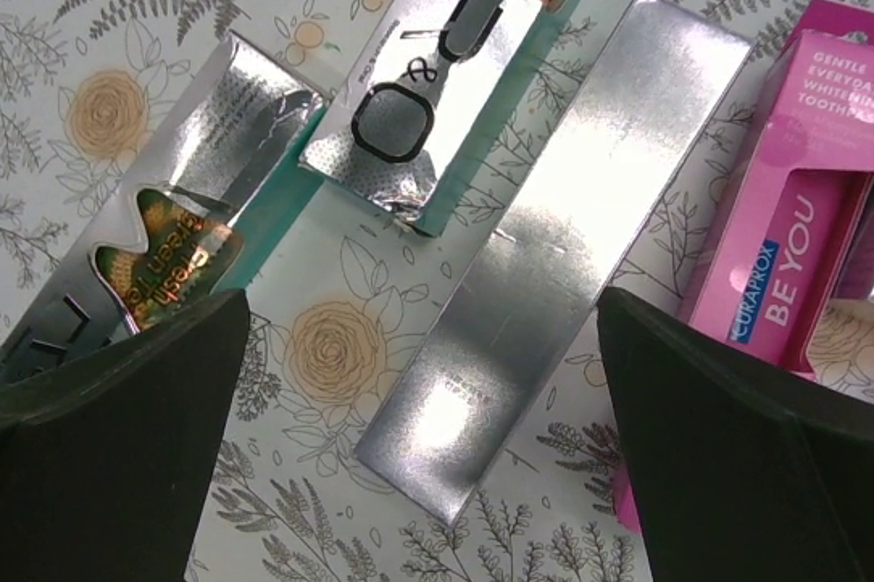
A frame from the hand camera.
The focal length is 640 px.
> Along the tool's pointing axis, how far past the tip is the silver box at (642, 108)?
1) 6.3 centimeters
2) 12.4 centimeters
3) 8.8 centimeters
1)
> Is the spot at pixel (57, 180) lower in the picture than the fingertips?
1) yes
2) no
2)
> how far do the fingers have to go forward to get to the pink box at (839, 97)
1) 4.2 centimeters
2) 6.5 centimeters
2)
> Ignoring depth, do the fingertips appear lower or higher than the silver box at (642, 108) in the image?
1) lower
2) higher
1)
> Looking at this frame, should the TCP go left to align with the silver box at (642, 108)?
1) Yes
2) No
2)
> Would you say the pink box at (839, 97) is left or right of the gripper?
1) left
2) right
2)
